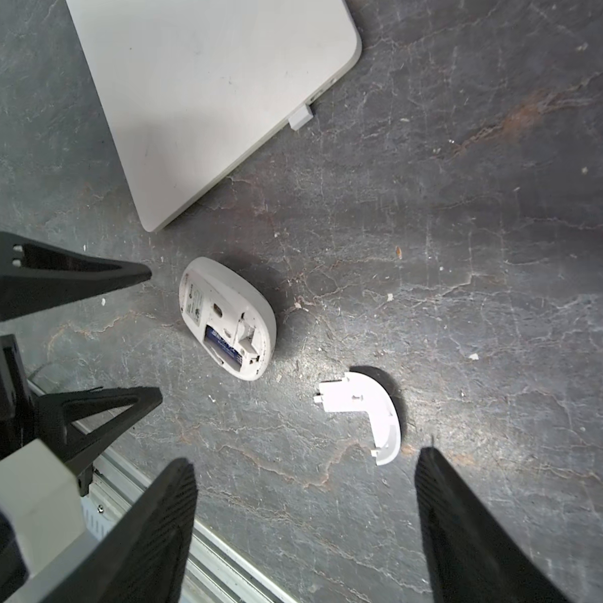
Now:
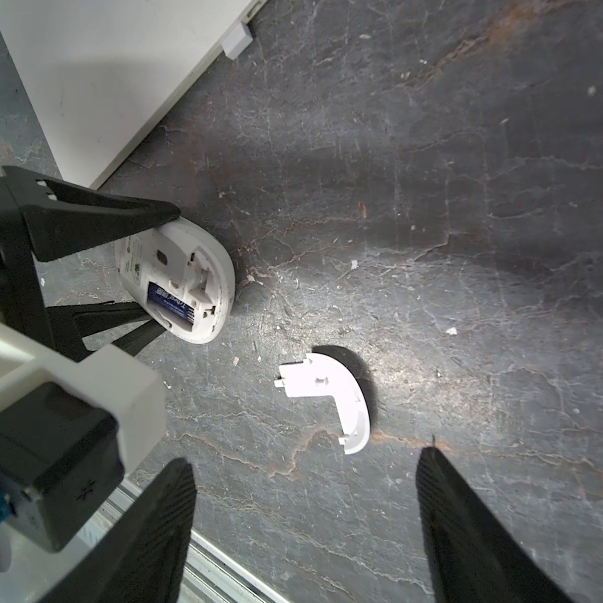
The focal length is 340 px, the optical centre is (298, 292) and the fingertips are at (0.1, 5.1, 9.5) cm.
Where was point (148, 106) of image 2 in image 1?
[221, 161]
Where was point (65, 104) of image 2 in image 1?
[150, 155]
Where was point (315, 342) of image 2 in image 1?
[353, 363]
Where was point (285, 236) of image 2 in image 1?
[330, 271]
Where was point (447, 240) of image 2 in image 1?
[470, 280]
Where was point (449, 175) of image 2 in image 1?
[471, 228]
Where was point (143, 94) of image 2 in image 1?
[219, 149]
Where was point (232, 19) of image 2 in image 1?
[298, 102]
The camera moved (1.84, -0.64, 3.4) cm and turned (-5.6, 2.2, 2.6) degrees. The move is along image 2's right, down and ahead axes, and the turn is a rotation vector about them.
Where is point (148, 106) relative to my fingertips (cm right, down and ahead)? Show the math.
Match in image 1: (221, 161)
Lens distortion: small
With the camera's turn undone = (221, 161) rotated by (5.6, -2.2, -2.6) degrees = (196, 124)
Disparity in x = 196 − 148 = 48 px
Pixels from centre = 196 − 298 = -102 px
Depth = (focal length × move right − pixels from centre × move ahead) ÷ disparity = (340 × 1.84 − (-102) × 3.4) ÷ 48 = (625.6 − (-346.8)) ÷ 48 = 972.4 ÷ 48 = 20.3 cm
Right of the camera ≈ -9.0 cm
Down from the camera ≈ -10.3 cm
Offset = (right, down, depth) − fingertips = (-9.0, -10.3, 20.3) − (0.1, 5.1, 9.5) = (-9.1, -15.4, 10.8) cm
Between the fingers? no
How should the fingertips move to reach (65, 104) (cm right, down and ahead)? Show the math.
Match in image 1: (150, 155)
Lens distortion: small
With the camera's turn undone = (150, 155) rotated by (5.6, -2.2, -2.6) degrees = (120, 119)
Disparity in x = 120 − 65 = 55 px
Pixels from centre = 120 − 298 = -178 px
Depth = (focal length × move right − pixels from centre × move ahead) ÷ disparity = (340 × 1.84 − (-178) × 3.4) ÷ 55 = (625.6 − (-605.2)) ÷ 55 = 1230.8 ÷ 55 = 22.4 cm
Right of the camera ≈ -15.4 cm
Down from the camera ≈ -11.5 cm
Offset = (right, down, depth) − fingertips = (-15.4, -11.5, 22.4) − (0.1, 5.1, 9.5) = (-15.5, -16.6, 12.9) cm
Between the fingers? no
